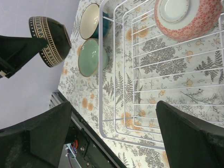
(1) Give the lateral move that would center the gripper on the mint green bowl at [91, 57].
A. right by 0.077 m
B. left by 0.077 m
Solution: B
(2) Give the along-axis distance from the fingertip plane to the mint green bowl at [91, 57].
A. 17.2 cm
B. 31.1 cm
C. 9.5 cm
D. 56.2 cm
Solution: B
